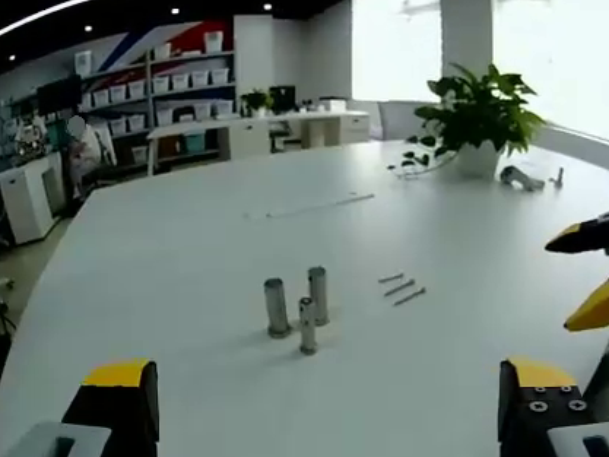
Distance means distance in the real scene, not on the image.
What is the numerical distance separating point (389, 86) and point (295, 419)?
13.763 feet

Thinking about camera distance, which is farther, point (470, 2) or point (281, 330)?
point (470, 2)

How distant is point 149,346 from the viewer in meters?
0.29

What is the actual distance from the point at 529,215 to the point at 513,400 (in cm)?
67.9

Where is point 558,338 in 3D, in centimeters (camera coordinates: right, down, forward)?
(29.3, 12.8, 25.3)

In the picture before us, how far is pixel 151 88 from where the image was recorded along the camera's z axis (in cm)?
426.6

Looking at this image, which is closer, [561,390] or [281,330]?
[561,390]

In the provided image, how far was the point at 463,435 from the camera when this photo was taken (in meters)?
0.18

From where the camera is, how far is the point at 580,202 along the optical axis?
0.66m

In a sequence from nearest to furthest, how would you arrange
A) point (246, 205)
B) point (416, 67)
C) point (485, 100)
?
point (246, 205) < point (485, 100) < point (416, 67)

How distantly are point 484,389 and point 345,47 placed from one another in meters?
5.14

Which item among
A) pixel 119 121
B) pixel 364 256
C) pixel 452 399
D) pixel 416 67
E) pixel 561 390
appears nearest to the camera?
pixel 561 390

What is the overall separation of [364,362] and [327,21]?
572.9 centimetres

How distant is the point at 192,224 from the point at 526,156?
148.6 centimetres

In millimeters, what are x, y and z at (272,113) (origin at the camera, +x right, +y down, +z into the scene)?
(-396, -1387, 3540)

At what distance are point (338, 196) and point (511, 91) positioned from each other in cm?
61.1

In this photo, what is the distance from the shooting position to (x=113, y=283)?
40.5cm

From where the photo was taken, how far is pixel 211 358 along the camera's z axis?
0.936 feet

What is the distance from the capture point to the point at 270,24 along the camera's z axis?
4.97 meters

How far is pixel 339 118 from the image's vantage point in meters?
3.29

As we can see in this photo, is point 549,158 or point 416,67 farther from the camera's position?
point 416,67

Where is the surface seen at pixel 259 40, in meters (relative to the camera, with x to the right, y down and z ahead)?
(-0.885, -3.503, 4.970)

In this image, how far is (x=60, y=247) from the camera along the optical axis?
0.52 m
